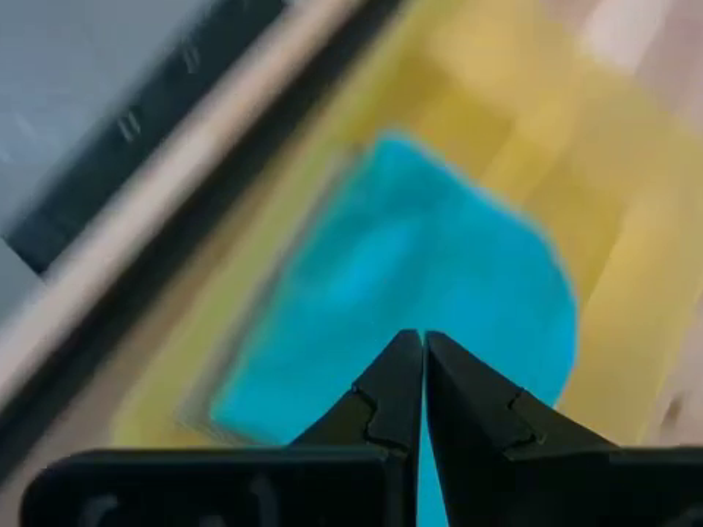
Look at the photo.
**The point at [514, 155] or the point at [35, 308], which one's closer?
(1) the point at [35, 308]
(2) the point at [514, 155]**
1

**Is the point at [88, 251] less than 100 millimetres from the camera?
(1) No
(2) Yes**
1

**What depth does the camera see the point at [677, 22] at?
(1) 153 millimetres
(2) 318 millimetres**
2

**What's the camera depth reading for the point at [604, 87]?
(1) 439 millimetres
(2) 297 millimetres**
2

